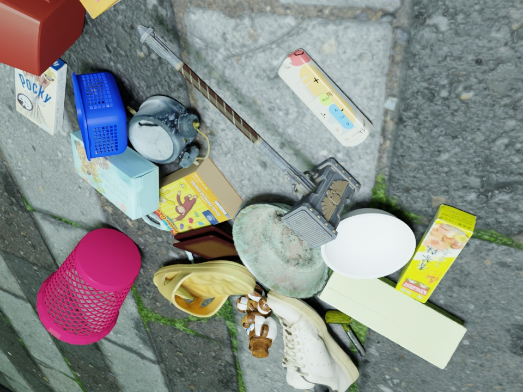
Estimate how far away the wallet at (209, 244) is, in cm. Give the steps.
Edge pixels: (174, 246), (233, 240)
Actual size ≈ 9.4 cm
Size in pixels = √((233 - 174)² + (246 - 240)²) = 59 px
Focal length ≈ 500 px
Depth = focal length × actual size / size in pixels = 500 × 9.4 / 59 = 79.7 cm
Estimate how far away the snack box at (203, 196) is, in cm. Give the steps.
Edge pixels: (155, 214), (230, 184)
Actual size ≈ 12.3 cm
Size in pixels = √((230 - 155)² + (214 - 184)²) = 81 px
Depth = focal length × actual size / size in pixels = 500 × 12.3 / 81 = 75.9 cm
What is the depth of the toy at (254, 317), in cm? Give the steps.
Edge pixels: (249, 293), (268, 355)
Actual size ≈ 11.0 cm
Size in pixels = √((268 - 249)² + (355 - 293)²) = 65 px
Depth = focal length × actual size / size in pixels = 500 × 11.0 / 65 = 84.6 cm
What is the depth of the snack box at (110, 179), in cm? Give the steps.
Edge pixels: (70, 133), (158, 205)
Actual size ≈ 17.4 cm
Size in pixels = √((158 - 70)² + (205 - 133)²) = 114 px
Depth = focal length × actual size / size in pixels = 500 × 17.4 / 114 = 76.3 cm
